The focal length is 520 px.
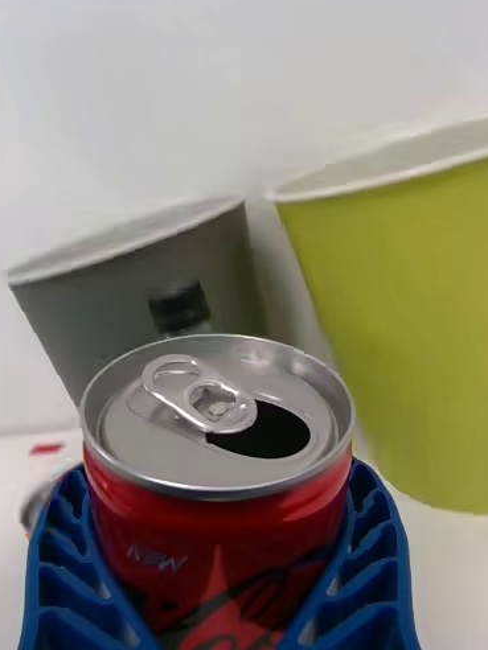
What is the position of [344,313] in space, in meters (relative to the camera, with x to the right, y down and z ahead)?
(0.062, -0.007, 0.326)

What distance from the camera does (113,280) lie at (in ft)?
1.059

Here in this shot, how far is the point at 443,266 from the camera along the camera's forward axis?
0.902 feet

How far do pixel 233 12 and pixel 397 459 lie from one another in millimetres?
362

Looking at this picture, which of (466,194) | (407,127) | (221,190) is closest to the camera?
(466,194)

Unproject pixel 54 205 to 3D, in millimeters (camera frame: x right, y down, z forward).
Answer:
(-191, -121, 509)

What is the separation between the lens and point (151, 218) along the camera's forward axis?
0.495 metres

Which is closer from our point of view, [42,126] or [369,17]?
[369,17]

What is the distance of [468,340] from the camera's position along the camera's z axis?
29.5 centimetres

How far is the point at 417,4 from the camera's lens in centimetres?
37.0

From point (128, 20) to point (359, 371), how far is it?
342mm

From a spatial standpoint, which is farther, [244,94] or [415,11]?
[244,94]

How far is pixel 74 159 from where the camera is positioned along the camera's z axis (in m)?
0.482

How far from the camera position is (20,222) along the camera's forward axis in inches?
20.68

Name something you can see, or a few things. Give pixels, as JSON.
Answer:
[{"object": "red can", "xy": [217, 488]}]

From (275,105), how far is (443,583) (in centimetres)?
36.0

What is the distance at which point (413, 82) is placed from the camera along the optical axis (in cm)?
39.5

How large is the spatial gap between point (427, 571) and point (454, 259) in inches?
7.18
